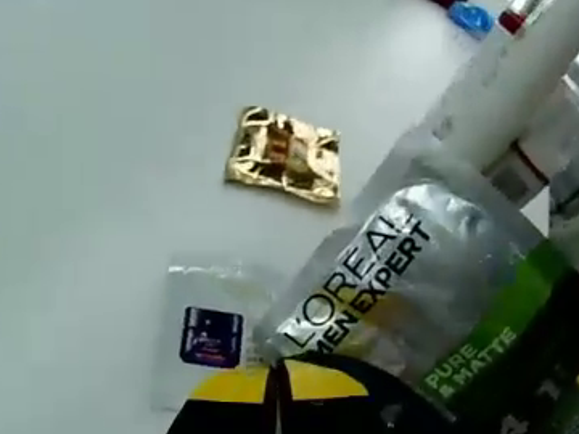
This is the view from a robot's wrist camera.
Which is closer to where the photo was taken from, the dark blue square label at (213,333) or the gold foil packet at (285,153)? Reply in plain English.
It's the dark blue square label.

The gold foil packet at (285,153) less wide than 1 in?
No

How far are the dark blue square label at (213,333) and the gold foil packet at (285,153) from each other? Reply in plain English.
~4.1 in

